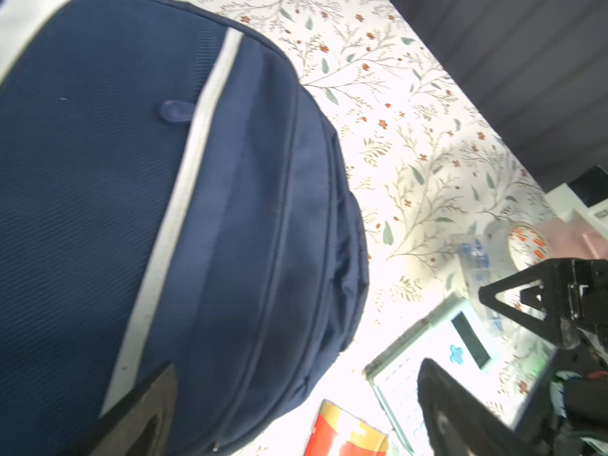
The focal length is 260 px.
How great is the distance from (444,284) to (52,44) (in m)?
0.420

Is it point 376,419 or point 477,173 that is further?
point 477,173

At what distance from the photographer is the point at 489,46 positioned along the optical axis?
1.569 feet

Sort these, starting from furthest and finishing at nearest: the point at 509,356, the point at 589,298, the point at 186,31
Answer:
the point at 509,356 → the point at 589,298 → the point at 186,31

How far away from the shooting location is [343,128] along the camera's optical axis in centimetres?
37.6

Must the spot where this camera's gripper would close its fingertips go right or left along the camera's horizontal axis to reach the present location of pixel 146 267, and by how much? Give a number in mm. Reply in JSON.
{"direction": "left", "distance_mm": 73}

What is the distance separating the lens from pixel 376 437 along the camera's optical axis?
26.2cm

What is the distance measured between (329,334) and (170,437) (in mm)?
106

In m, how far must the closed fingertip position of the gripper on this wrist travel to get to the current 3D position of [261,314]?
0.042

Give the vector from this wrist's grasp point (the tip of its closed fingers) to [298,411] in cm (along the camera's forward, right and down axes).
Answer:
(15.6, -0.2, 11.7)

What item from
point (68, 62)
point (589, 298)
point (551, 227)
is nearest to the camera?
point (68, 62)

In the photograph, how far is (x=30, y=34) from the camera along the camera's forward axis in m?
0.136

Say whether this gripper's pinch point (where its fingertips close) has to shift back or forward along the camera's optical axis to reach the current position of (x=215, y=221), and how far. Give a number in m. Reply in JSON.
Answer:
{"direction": "forward", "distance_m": 0.041}

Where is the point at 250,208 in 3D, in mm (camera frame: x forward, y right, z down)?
(141, -30, -10)

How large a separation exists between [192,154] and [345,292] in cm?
13.7

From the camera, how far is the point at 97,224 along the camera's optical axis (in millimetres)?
119

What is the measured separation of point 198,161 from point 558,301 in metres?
0.286

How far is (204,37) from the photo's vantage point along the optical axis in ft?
0.567

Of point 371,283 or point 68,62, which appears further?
point 371,283

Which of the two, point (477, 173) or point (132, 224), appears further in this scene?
point (477, 173)

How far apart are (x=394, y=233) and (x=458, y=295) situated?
0.114 m

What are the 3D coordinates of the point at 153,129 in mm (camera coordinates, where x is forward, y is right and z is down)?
(140, -85, -52)

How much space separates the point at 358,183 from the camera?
0.353 meters

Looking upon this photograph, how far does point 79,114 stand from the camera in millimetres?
131

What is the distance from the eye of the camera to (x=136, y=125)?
0.453 feet

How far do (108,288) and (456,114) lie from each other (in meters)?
0.541

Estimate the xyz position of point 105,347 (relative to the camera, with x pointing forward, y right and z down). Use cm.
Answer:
(11.3, -9.0, 5.0)
